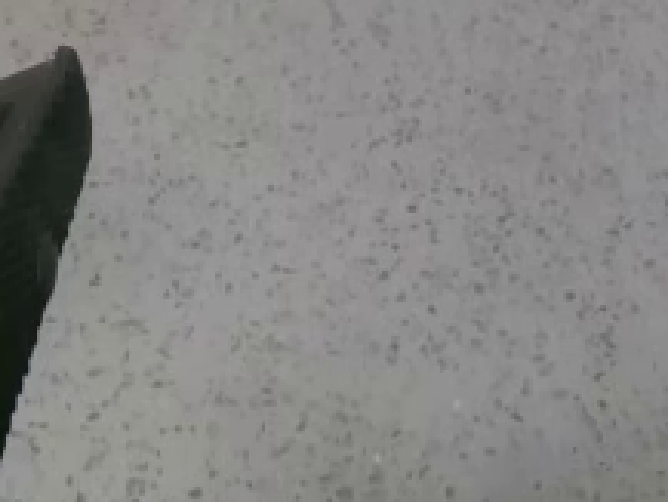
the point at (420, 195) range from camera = 35.4 cm
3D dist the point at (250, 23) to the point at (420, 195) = 11.8 cm
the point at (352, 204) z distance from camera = 35.0 cm
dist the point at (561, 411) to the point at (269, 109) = 16.0 cm
